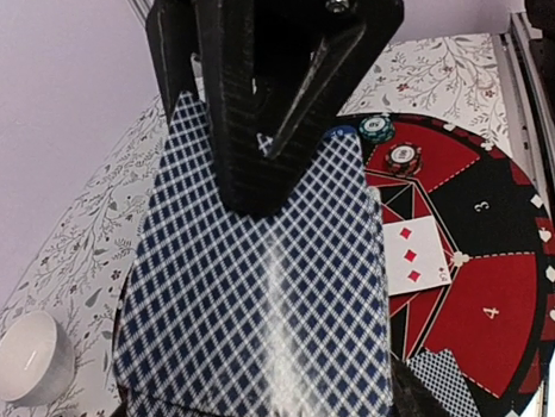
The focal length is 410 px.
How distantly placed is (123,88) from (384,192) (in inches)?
24.18

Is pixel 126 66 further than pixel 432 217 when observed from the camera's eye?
Yes

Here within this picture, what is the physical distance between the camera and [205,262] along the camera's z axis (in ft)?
0.282

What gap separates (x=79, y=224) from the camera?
2.069 ft

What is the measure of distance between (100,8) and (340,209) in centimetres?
82.5

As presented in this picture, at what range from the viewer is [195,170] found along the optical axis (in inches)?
3.76

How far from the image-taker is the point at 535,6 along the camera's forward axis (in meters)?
0.358

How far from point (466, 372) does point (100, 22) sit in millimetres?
840

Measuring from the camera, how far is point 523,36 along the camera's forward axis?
0.522m

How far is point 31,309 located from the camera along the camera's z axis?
0.527m

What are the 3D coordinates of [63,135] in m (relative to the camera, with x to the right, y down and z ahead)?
(-0.393, -0.128, 0.667)

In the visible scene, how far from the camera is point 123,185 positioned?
2.154 ft

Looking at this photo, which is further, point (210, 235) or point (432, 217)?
point (432, 217)

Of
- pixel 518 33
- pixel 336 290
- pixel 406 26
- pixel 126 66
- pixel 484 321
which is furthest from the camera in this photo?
pixel 126 66

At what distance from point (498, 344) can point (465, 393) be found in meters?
0.048

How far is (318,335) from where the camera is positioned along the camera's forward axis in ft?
0.272

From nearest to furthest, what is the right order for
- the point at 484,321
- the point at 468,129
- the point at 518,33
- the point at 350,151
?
the point at 350,151
the point at 484,321
the point at 468,129
the point at 518,33

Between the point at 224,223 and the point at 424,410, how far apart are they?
59 mm

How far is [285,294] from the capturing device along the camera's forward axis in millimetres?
87

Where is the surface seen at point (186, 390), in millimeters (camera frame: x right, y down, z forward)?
(-17, 35, 71)

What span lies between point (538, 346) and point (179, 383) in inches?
11.81

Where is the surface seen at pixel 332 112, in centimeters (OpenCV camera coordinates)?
(1.5, -2.6, 10.9)

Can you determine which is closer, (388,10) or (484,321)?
(388,10)
